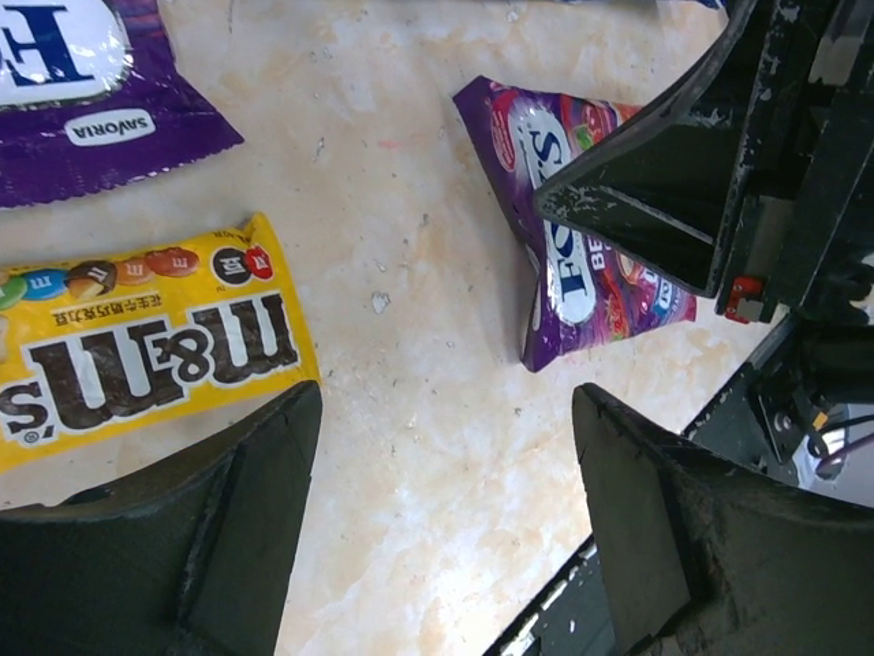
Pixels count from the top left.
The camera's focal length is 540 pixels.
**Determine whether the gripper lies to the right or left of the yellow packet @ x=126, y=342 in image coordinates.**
right

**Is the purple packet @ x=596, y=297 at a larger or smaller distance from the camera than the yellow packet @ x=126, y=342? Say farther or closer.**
farther

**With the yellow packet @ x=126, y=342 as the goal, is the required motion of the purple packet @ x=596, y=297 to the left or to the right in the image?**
left

